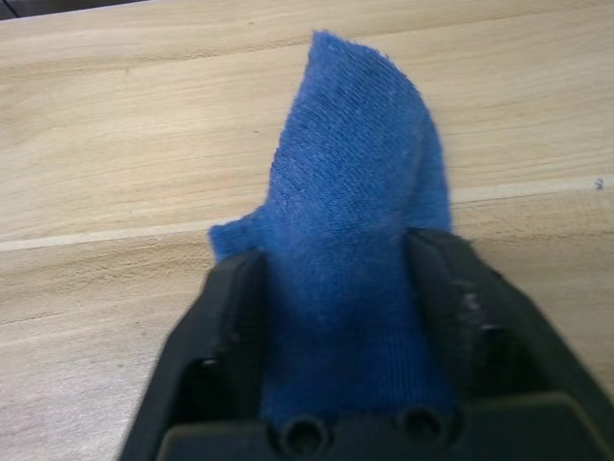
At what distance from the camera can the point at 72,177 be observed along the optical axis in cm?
14.2

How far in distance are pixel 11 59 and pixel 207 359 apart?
0.184 metres

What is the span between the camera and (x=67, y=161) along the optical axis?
14.5 cm

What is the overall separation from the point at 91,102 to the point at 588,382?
0.595ft

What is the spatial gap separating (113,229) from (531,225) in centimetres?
13.5

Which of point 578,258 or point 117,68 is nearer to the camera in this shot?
point 578,258

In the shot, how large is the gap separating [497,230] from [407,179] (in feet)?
0.123

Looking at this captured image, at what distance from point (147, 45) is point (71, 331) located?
0.122m

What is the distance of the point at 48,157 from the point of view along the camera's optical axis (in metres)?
0.147

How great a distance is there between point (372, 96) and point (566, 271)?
0.075 meters

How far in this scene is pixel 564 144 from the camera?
126 mm

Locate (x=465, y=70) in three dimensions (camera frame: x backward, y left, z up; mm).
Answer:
(-143, -60, 61)

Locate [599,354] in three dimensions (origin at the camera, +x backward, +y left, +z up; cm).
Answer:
(-9.9, -7.7, -3.3)

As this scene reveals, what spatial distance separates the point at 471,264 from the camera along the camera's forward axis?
7.5 cm

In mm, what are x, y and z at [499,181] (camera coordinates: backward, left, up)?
(-122, -62, 16)

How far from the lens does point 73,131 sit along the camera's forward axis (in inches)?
5.95

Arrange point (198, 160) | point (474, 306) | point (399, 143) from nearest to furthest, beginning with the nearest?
1. point (474, 306)
2. point (399, 143)
3. point (198, 160)

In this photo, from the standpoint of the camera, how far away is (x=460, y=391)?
0.238ft

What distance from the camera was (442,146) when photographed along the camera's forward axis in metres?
0.128

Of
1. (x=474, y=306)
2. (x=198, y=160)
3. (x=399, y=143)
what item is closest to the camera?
(x=474, y=306)

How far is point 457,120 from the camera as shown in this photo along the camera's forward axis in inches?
5.24

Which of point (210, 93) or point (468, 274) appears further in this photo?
point (210, 93)

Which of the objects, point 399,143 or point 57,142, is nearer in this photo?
point 399,143
